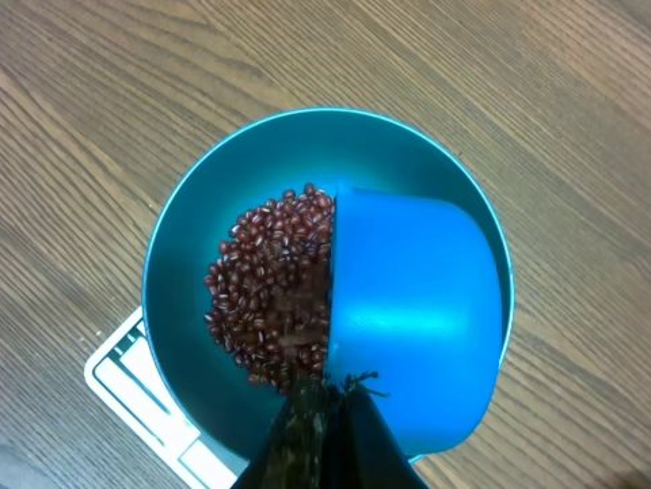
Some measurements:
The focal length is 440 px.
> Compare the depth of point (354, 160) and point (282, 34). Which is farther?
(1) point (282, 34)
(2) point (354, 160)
(1) point (282, 34)
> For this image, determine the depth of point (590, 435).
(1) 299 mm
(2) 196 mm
(1) 299 mm
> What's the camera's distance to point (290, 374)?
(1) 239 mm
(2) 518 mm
(1) 239 mm
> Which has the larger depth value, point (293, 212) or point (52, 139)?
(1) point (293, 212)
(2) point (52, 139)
(2) point (52, 139)
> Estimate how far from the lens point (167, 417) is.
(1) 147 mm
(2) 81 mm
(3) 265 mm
(3) 265 mm
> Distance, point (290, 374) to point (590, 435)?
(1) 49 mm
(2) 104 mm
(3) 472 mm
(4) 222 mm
(4) 222 mm
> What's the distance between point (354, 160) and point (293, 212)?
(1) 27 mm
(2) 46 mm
(2) 46 mm
